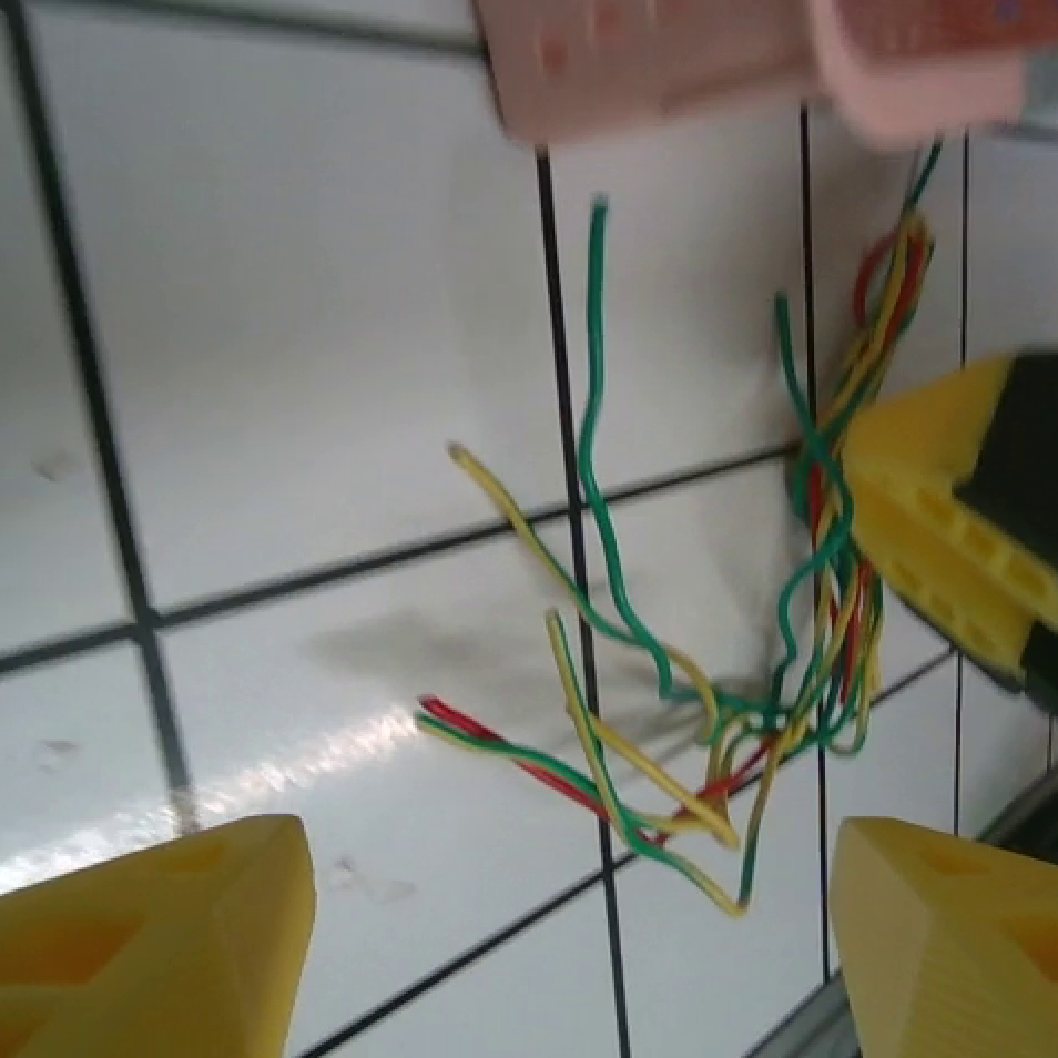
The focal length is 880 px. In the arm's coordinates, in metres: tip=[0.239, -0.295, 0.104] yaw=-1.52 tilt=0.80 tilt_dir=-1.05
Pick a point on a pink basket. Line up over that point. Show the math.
Pink basket: at (910, 67)
Going straight down, the gripper lands at: (231, 673)
Error right in the picture ~ 0.074 m
Error up in the picture ~ 0.100 m
Picture right, in the arm's axes = (cos(yaw), sin(yaw)) = (cos(-1.52), sin(-1.52)) = (0.051, -0.999)
Picture up, in the arm's axes = (-sin(yaw), cos(yaw)) = (0.999, 0.051)
Move = error right * picture right + error up * picture up = 0.074 * (0.051, -0.999) + 0.100 * (0.999, 0.051) = (0.104, -0.069) m
Goal = tip + move = (0.239, -0.295) + (0.104, -0.069) = (0.343, -0.364) m
Distance to move = sqrt(0.104**2 + (-0.069)**2) = 0.125 m
Lined up to begin with (within 0.02 m)? 0.125 >= 0.02, so no
